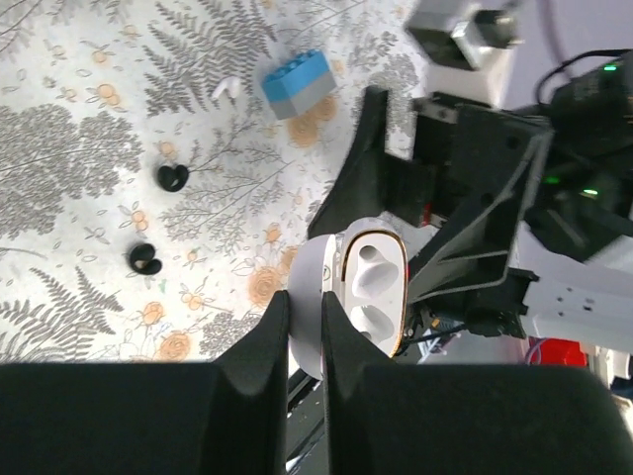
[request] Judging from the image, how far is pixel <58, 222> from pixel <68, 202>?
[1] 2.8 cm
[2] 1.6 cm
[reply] 2
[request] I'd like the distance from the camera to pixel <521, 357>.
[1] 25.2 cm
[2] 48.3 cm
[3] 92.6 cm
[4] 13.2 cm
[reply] 3
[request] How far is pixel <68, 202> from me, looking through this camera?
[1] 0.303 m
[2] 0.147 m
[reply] 1
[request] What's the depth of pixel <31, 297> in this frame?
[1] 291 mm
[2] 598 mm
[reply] 1
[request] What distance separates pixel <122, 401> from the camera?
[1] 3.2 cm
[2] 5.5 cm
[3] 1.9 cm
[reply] 1
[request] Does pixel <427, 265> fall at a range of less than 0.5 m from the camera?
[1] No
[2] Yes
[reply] 2
